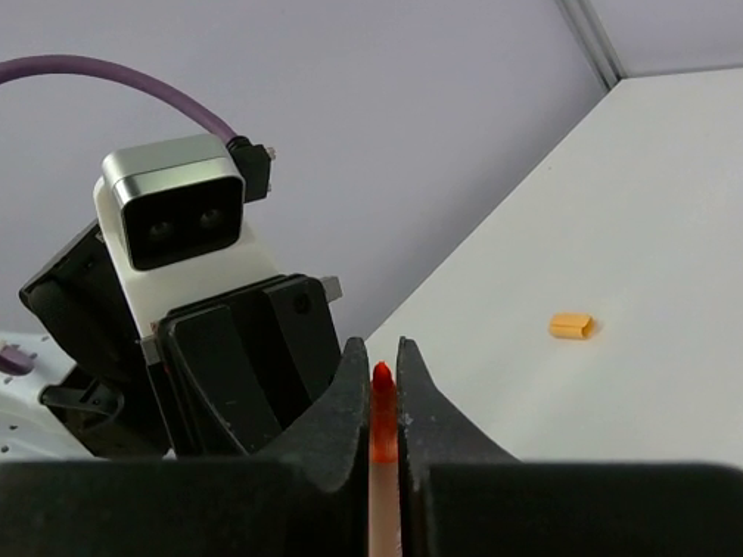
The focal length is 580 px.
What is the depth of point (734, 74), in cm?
69.2
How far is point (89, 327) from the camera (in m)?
0.266
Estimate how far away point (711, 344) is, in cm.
45.1
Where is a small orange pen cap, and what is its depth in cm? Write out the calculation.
Position in the image: (569, 326)
Endpoints: (549, 326), (596, 326)
Size in the image = 596 - 549 = 47 px
Physical size ≈ 4.3 cm
Distance = focal length · physical size / size in the image = 580 · 4.3 / 47 = 53.1 cm
